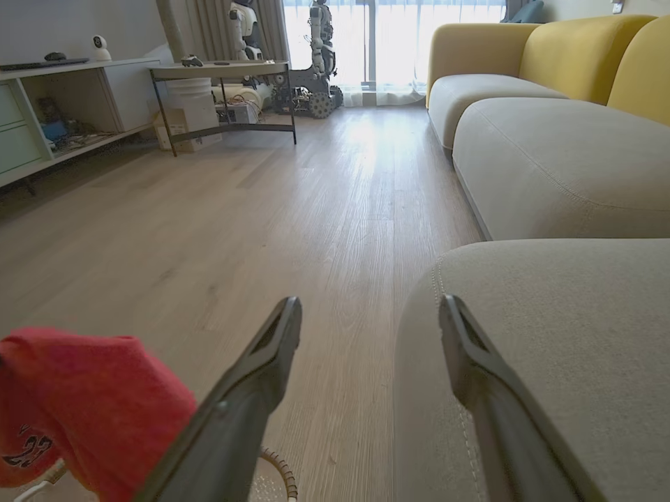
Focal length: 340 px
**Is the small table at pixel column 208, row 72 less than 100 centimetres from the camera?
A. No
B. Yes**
A

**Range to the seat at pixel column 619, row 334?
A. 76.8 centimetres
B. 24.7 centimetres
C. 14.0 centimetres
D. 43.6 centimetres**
B

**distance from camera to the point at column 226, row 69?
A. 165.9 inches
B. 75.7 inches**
B

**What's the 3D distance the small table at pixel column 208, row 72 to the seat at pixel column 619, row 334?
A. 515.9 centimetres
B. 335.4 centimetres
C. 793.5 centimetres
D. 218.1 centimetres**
D

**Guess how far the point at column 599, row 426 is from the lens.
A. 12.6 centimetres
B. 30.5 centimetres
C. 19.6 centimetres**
C

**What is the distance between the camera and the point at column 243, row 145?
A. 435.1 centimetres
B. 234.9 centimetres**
B

